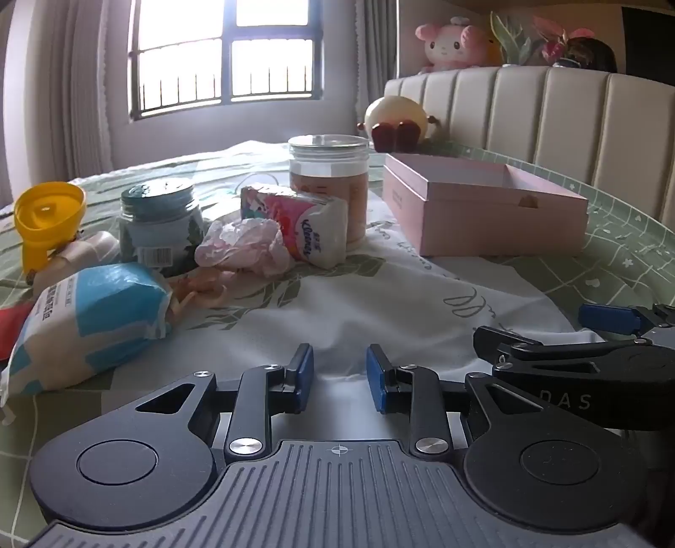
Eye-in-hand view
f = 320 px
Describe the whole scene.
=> A robot gripper with dark jaws faces a bed covered in green and white patterned bedding, with another gripper partly in view at the right. Jars, soft packs, a crumpled wrapper and a pink box sit on the bed. Behind them are a cream padded headboard, some plush toys and a bright window with curtains.
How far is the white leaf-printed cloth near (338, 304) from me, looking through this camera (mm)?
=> 204 mm.
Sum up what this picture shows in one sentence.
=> A robot gripper is held over a bed where assorted household items and a pink box are laid out in front of a window and a padded headboard.
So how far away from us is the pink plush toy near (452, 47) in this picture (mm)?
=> 1093 mm.
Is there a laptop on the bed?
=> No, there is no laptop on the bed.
